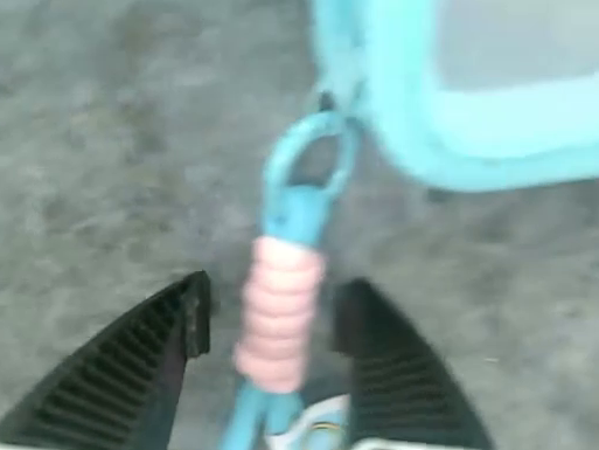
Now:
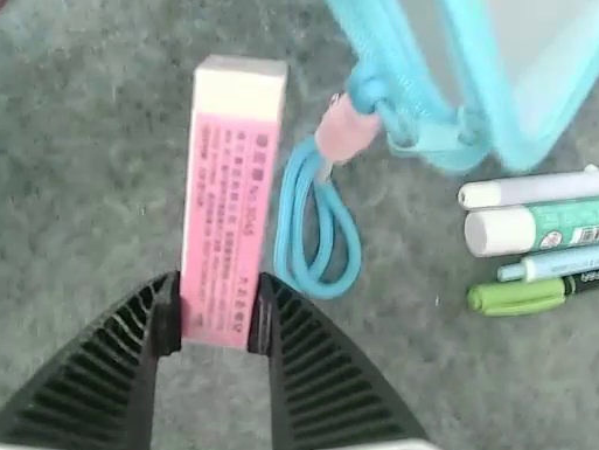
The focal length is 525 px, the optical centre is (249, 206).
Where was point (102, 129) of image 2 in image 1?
[23, 267]
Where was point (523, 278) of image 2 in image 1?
out of view
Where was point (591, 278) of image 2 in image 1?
out of view
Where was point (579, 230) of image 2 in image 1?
out of view
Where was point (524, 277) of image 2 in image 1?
out of view
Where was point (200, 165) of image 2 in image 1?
moved
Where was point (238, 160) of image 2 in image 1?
moved
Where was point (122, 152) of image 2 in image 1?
[67, 305]
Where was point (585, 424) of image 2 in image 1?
out of view
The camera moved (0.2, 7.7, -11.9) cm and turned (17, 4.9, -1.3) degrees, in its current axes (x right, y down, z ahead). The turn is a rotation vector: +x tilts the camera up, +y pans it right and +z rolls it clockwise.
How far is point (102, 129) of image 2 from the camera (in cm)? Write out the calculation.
In image 1: (23, 267)
Lens distortion: small
With the camera's turn undone = (23, 267) rotated by (-17, -4.9, 1.3) degrees = (-58, 436)
Parallax in y = 436 - 129 = 307 px
Pixels from centre = 436 - 206 = 230 px
Depth = (focal length · move down - pixels from centre · move ahead) / parallax = (525 · 7.7 - 230 · (-11.9)) / 307 = (4042.5 - (-2737)) / 307 = 6779.5 / 307 = 22.1 cm
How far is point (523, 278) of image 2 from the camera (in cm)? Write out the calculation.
In image 1: out of view, so can't triangulate
Depth by eye ≈ 23.3 cm
